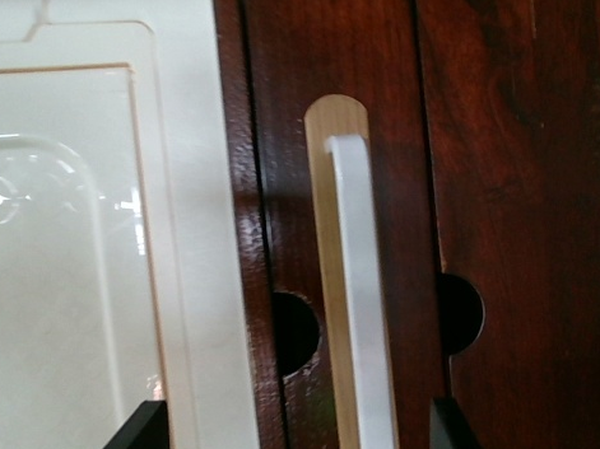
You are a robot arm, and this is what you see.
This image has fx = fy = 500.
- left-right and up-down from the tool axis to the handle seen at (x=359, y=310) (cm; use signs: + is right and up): 2.4, 1.1
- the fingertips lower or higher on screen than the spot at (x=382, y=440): higher
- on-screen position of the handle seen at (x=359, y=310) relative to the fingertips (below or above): above
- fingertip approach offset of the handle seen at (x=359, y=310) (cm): 4.3
